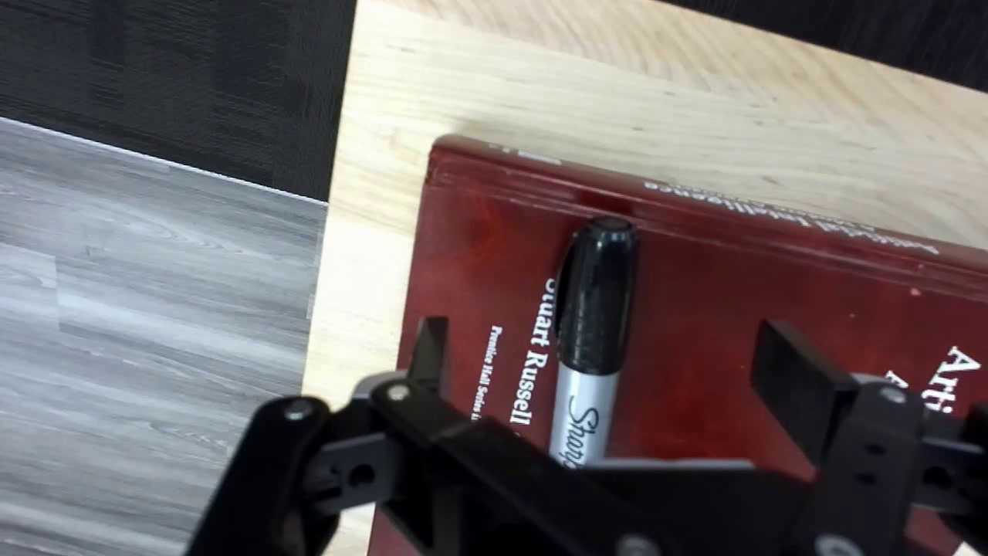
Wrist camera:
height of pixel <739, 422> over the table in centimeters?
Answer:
About 3.8 cm
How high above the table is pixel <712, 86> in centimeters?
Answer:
About 0.0 cm
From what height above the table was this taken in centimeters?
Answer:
About 22.5 cm
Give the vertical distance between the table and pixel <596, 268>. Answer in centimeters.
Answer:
About 5.6 cm
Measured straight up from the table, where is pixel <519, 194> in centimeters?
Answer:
About 3.8 cm
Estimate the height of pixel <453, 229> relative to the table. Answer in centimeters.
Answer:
About 3.9 cm
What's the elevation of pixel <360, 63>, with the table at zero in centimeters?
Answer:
About 0.0 cm
